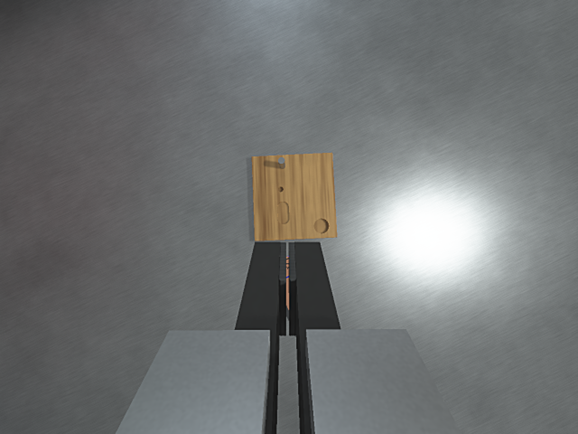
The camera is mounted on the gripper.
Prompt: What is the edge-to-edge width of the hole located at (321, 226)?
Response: 1.8 centimetres

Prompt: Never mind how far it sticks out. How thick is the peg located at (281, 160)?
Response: 0.8 centimetres

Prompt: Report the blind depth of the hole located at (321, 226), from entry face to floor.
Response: 0.5 centimetres

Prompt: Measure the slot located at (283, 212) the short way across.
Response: 1.5 centimetres

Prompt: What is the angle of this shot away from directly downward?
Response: 4 deg

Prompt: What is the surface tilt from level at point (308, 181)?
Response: 0 deg

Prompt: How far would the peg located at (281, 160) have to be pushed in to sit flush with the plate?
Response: 2.5 centimetres

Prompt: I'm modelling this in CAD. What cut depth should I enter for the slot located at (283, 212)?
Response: 0.3 centimetres

